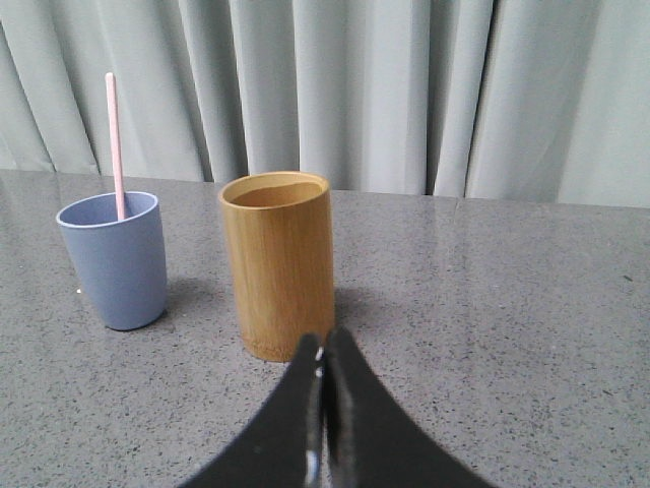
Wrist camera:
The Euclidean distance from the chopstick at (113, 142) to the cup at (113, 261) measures 0.114 meters.
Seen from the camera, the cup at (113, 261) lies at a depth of 0.392 meters.
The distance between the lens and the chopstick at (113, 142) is 0.441 meters.
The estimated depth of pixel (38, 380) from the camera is 0.382 meters.
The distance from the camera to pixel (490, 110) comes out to 0.627 meters.
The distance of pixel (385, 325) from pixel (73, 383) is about 0.245 meters.
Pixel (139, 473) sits 0.301 meters from the camera.
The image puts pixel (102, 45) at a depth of 0.767 meters.
